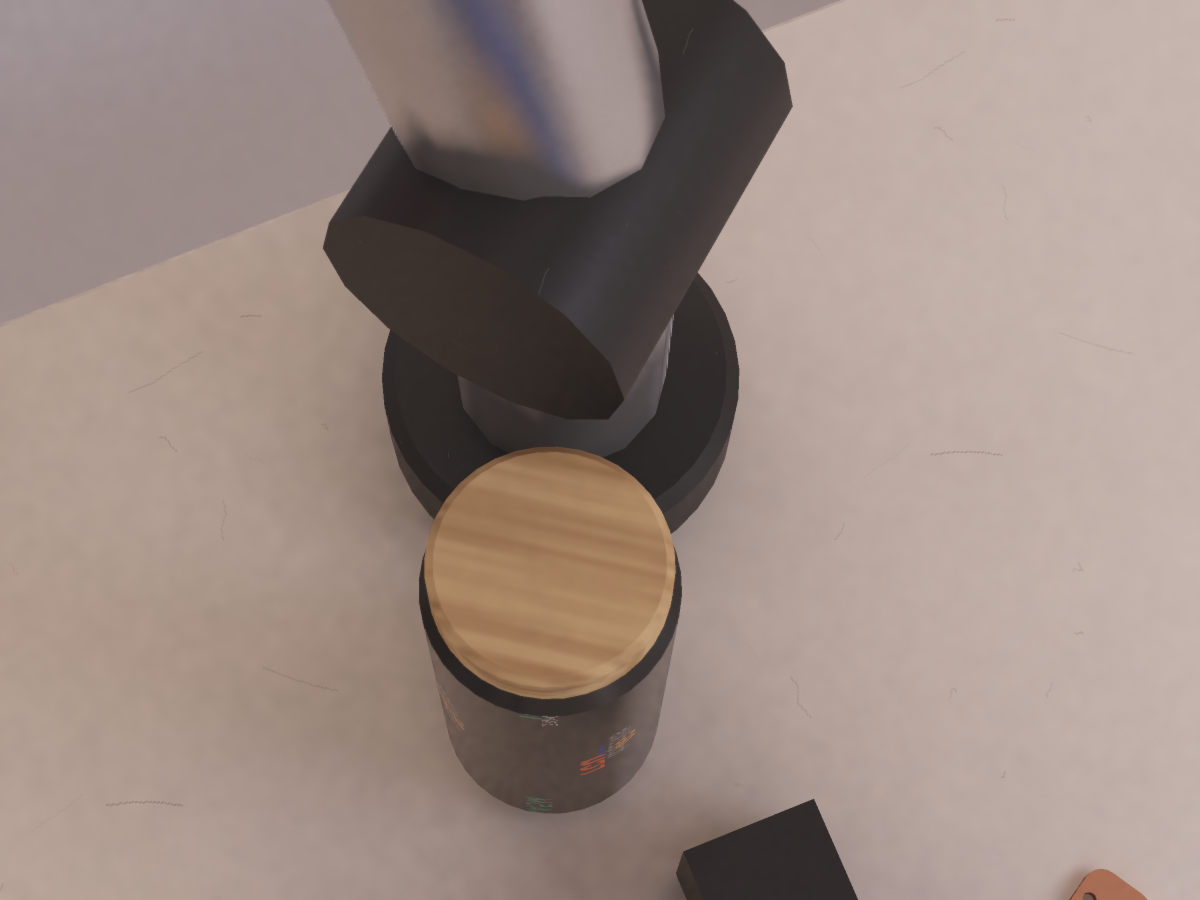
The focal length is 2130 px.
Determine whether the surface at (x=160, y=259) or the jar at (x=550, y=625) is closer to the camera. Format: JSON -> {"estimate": "jar at (x=550, y=625)"}
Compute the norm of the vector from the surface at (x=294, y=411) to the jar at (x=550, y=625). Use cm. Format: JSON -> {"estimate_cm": 19.9}
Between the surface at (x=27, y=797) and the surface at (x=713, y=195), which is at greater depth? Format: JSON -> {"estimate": "surface at (x=27, y=797)"}
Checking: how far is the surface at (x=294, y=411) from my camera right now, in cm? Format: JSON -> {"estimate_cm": 64.3}
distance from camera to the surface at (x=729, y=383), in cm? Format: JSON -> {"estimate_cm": 61.2}
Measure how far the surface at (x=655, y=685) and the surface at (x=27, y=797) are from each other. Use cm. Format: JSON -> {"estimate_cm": 20.2}
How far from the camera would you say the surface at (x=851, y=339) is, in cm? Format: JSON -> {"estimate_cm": 65.4}
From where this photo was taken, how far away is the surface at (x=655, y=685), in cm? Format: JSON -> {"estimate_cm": 51.0}
